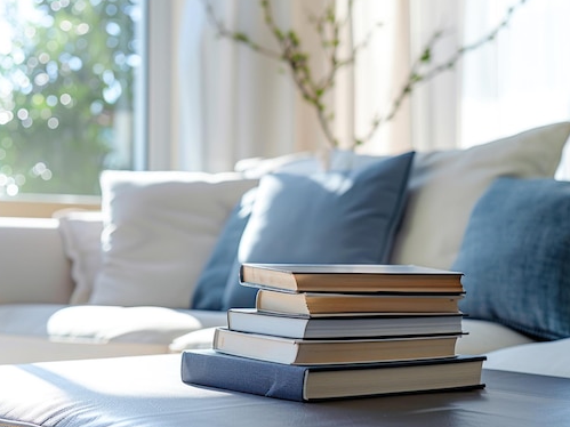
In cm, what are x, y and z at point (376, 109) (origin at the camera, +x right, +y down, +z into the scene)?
(35, -40, 407)

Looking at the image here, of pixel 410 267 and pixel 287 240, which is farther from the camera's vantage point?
pixel 287 240

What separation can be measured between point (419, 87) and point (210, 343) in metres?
2.17

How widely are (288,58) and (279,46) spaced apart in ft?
0.59

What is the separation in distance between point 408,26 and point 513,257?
1902 mm

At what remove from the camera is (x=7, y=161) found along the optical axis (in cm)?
381

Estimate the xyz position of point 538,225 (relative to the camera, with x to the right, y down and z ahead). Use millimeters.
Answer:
(533, 25, 2255)

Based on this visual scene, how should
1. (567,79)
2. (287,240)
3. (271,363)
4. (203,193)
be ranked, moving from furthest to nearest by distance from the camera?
1. (567,79)
2. (203,193)
3. (287,240)
4. (271,363)

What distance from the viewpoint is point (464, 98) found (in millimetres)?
3859

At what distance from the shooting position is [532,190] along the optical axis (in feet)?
7.74

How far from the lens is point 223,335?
1.26 meters

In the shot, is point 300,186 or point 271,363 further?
point 300,186

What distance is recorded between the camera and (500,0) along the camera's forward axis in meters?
3.81

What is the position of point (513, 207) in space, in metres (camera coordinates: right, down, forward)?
(0.50, -0.01, 2.34)

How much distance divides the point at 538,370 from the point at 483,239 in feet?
2.46

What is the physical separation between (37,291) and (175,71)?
1.58 metres

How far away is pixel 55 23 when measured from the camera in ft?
13.0

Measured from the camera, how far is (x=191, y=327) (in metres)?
2.27

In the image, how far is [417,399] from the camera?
3.85ft

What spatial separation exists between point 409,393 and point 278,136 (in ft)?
10.1

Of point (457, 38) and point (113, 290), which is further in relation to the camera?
point (457, 38)

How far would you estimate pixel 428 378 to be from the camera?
1224 mm

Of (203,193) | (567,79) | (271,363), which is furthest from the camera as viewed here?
(567,79)
